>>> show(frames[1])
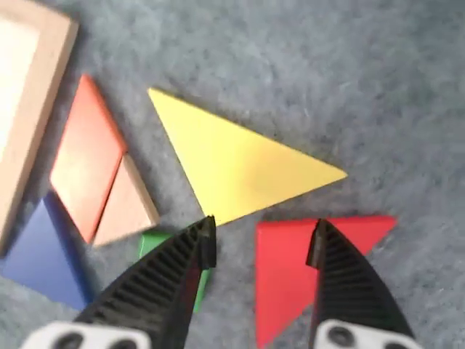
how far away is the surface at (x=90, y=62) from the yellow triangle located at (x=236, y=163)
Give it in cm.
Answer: roughly 7.4 cm
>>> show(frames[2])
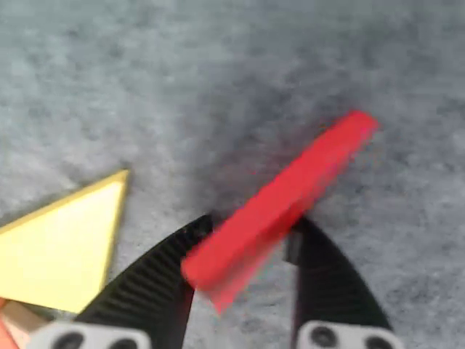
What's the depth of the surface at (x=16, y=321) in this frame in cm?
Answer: roughly 13.5 cm
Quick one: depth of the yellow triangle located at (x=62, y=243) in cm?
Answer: roughly 11.6 cm
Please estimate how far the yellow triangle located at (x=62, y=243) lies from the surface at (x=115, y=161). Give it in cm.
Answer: roughly 3.8 cm
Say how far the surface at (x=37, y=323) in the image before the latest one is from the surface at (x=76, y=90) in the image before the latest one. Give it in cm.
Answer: roughly 12.0 cm
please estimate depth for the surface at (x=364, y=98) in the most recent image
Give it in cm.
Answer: roughly 9.1 cm
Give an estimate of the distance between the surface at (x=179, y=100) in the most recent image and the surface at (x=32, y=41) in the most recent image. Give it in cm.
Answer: roughly 4.2 cm
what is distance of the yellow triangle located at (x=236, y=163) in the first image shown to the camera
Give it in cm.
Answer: roughly 14.6 cm
